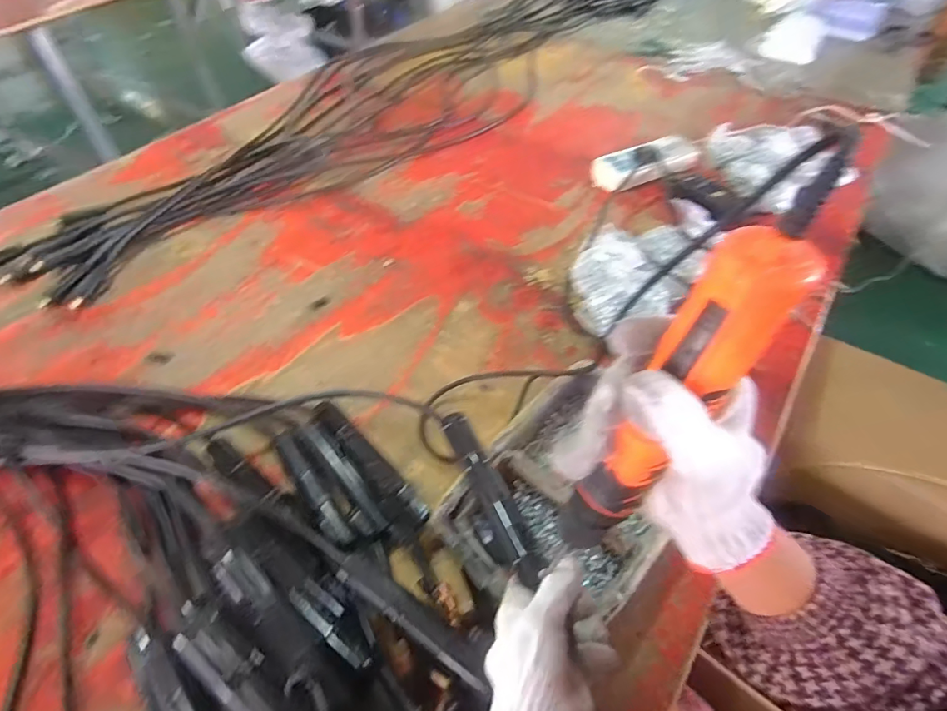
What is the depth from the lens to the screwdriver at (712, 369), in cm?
26.6
